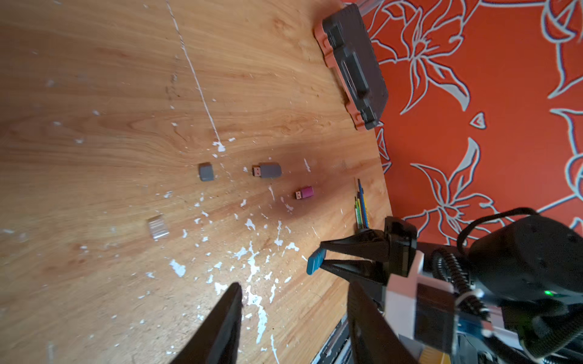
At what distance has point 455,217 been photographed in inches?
24.72

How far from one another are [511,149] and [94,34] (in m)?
0.812

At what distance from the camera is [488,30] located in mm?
506

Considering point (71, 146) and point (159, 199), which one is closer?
point (71, 146)

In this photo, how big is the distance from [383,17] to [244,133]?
0.654 meters

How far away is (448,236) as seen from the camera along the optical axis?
2.128ft

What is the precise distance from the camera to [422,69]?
610 millimetres

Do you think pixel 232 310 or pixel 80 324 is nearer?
pixel 232 310

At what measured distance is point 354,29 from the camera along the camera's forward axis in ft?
1.604

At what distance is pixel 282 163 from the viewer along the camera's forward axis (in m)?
0.339

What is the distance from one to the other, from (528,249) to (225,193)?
0.308 meters

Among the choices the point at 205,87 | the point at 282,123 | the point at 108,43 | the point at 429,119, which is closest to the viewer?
the point at 108,43

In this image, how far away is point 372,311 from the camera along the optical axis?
0.075 metres

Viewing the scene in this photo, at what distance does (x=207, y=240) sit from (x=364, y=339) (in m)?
0.206

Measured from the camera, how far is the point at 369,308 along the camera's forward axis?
77 mm

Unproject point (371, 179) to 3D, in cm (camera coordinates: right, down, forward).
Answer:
(22.0, 1.0, 58.4)

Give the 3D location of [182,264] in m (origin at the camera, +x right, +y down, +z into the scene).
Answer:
(-0.118, 0.087, 0.215)
